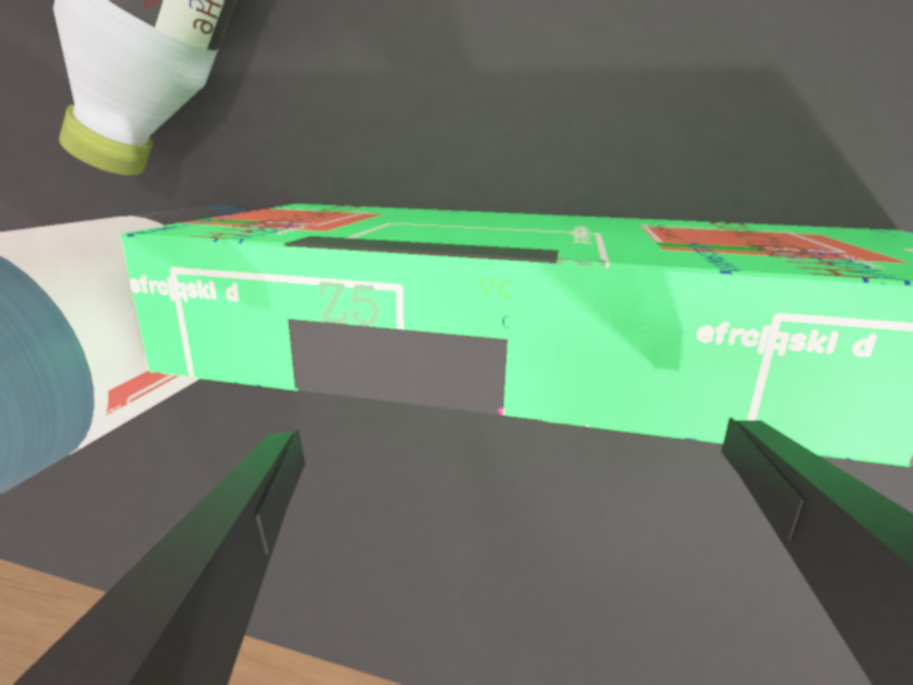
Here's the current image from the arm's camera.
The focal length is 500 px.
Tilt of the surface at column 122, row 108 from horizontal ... 49°
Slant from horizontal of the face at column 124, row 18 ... 29°
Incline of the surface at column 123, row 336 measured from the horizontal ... 90°
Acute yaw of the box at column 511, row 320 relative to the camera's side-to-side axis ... 1°
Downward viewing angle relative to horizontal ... 66°
